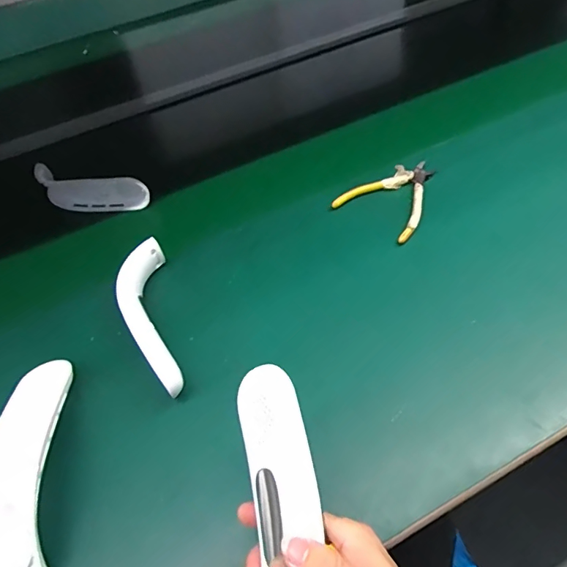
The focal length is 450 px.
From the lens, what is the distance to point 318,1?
1.390 m

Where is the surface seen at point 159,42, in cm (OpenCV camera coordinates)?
(-33.1, -63.9, 118.8)

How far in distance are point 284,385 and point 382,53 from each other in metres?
1.580

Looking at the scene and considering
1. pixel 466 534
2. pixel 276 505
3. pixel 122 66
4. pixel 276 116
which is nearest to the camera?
pixel 276 505

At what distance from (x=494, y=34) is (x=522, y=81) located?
5.168 ft

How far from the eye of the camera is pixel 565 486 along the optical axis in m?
1.004

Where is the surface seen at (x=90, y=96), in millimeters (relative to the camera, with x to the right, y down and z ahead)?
(-528, -511, 1219)

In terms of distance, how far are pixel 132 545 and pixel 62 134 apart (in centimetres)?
74.0

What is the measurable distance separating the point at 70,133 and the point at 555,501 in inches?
49.98

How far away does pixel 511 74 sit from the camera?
0.793 meters

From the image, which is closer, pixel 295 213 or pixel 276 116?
pixel 295 213

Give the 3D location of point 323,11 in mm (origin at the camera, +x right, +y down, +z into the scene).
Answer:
(124, -860, 1426)

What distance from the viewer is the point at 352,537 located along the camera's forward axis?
287 mm

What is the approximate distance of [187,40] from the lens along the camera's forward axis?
1239 mm

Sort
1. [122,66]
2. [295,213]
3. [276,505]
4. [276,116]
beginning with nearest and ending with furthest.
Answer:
[276,505] < [295,213] < [122,66] < [276,116]

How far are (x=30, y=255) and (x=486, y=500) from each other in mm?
1008

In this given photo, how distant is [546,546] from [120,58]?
59.51 inches

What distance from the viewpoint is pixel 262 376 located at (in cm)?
32.2

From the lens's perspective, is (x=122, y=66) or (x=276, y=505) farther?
(x=122, y=66)

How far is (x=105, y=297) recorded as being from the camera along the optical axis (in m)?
0.529

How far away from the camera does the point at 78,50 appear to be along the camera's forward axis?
1.142 m

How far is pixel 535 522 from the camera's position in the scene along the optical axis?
980 mm
